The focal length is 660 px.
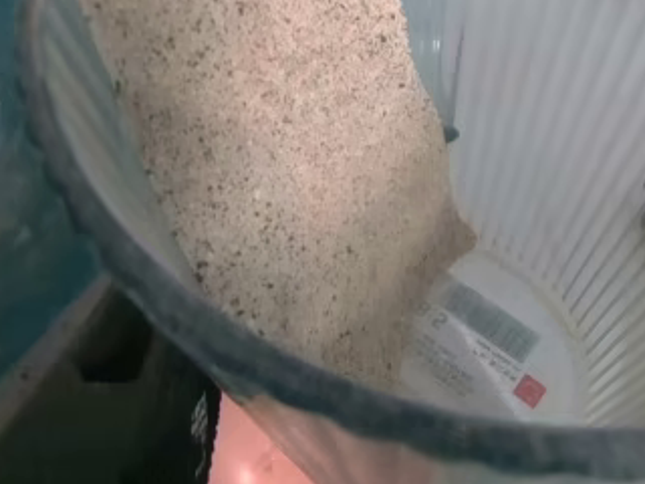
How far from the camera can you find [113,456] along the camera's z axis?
7.4 cm

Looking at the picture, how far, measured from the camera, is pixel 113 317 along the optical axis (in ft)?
0.292

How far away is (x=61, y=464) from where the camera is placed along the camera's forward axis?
7.3 centimetres

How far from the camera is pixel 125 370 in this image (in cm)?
8.4

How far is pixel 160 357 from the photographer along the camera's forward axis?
0.085 m
